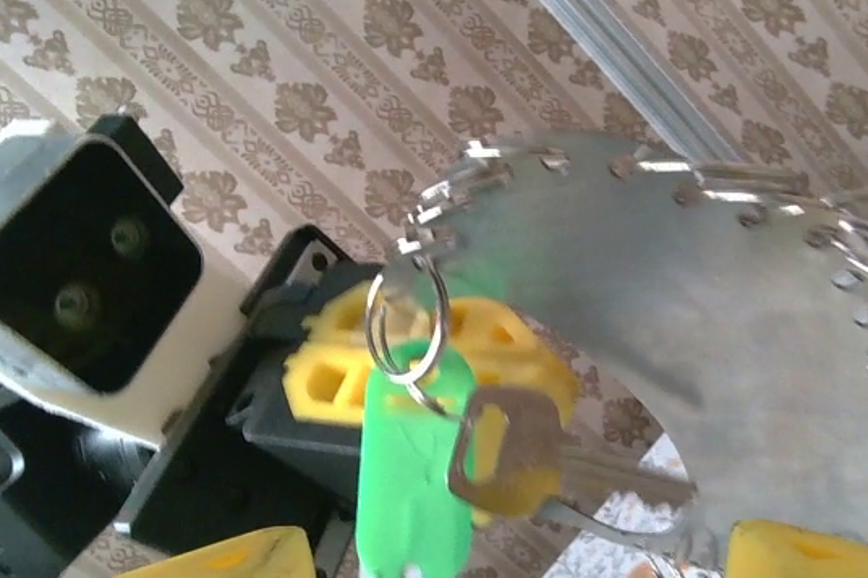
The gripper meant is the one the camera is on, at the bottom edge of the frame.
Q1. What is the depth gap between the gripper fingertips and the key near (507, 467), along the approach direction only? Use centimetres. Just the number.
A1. 2.9

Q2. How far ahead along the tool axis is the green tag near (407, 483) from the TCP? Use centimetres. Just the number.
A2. 2.6

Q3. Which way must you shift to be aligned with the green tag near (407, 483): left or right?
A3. left

